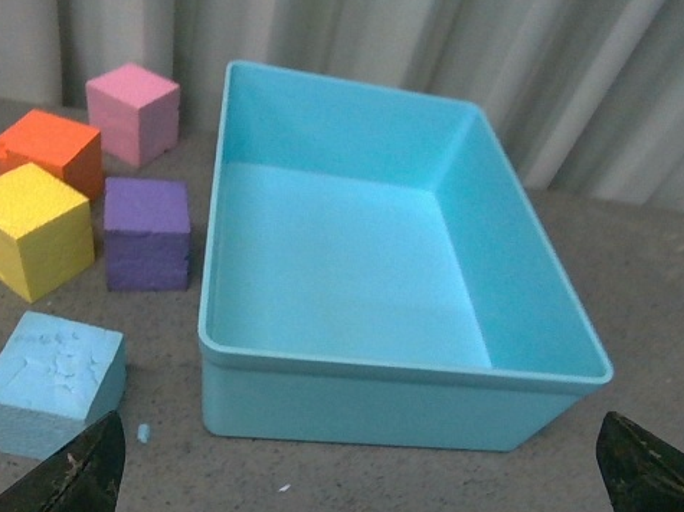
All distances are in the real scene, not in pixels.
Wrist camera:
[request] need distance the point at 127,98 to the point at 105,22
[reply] Straight line: 10.7 cm.
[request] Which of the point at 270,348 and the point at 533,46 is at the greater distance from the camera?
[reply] The point at 533,46, I'd say.
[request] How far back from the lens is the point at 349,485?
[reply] It's roughly 34.9 cm from the lens.
